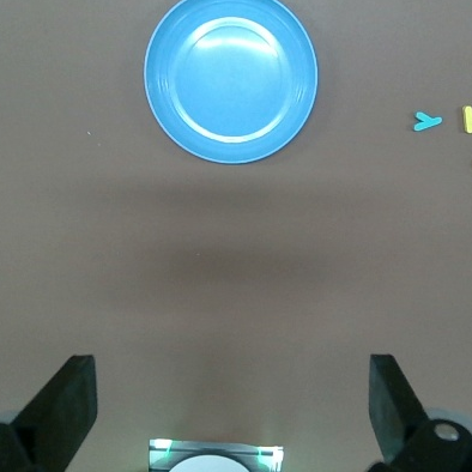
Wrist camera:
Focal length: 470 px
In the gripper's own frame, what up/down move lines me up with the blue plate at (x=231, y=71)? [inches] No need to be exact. The gripper should go 7 in up.
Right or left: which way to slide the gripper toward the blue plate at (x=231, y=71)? Left for the blue plate at (x=231, y=71).
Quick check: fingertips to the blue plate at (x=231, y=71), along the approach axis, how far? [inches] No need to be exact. 16 in or so.
